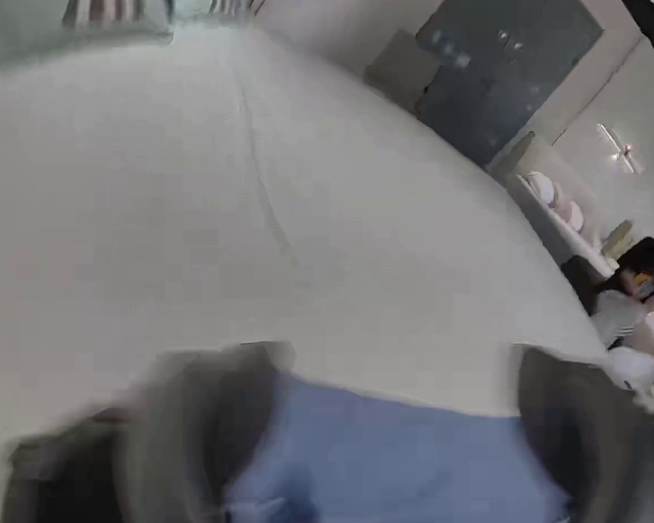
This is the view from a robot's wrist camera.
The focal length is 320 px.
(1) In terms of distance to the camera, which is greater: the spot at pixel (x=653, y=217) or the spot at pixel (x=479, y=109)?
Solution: I think the spot at pixel (x=653, y=217).
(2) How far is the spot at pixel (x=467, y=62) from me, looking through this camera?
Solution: Roughly 2.25 m from the viewpoint.
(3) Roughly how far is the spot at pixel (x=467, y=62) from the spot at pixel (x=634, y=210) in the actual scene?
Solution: Roughly 3.32 m in a straight line.
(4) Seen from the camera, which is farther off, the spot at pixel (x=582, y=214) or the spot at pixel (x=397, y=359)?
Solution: The spot at pixel (x=582, y=214), I'd say.
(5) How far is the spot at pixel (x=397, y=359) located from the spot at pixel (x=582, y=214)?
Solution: Looks like 3.56 m.
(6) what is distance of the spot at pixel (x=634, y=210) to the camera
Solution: 2.96 m from the camera.
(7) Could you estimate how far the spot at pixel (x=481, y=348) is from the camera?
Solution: The spot at pixel (x=481, y=348) sits about 0.40 m away.
